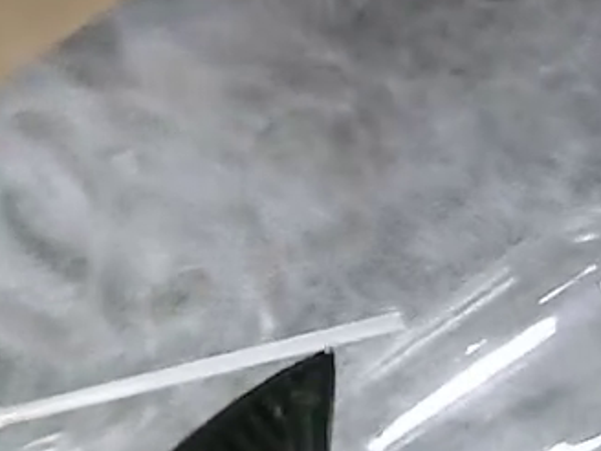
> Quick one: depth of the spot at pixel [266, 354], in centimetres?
16.0 cm.
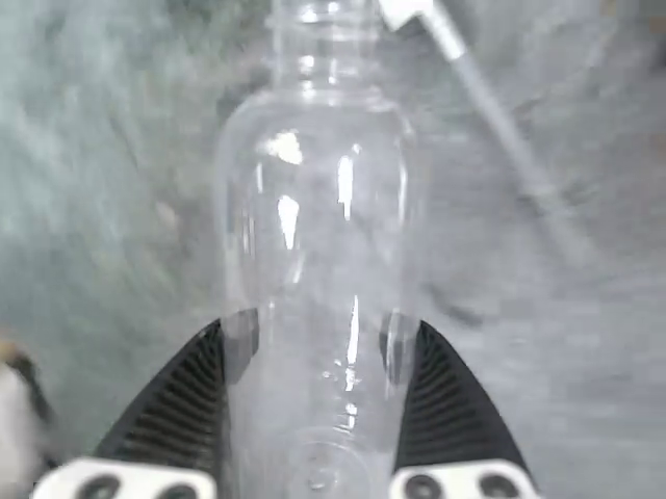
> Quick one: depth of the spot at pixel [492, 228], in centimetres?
16.9 cm.
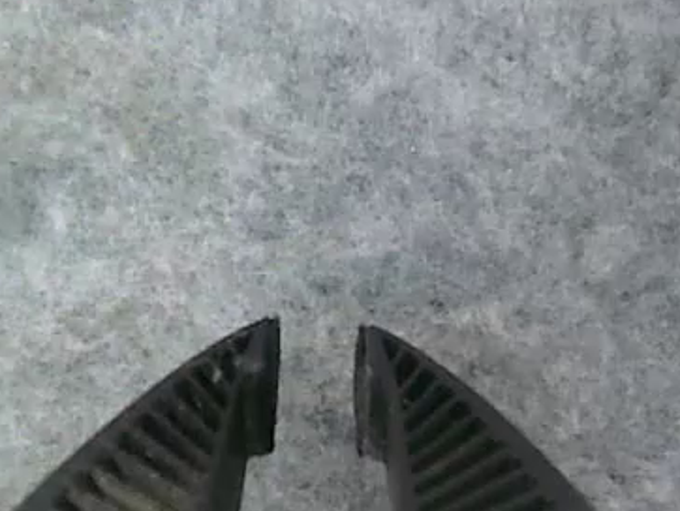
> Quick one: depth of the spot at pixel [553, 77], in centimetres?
14.3 cm.
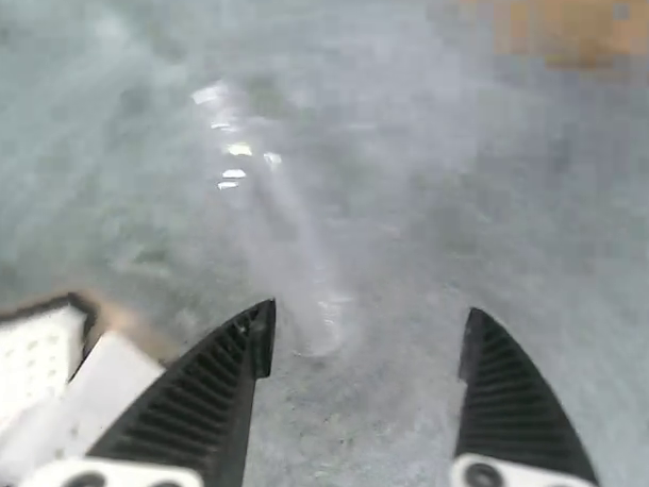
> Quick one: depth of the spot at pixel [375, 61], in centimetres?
19.5 cm.
